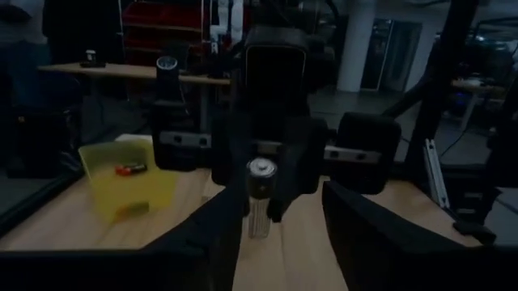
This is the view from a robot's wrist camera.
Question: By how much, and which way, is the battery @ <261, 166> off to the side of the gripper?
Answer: 1.0 centimetres to the left

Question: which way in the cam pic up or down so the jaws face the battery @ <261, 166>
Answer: up

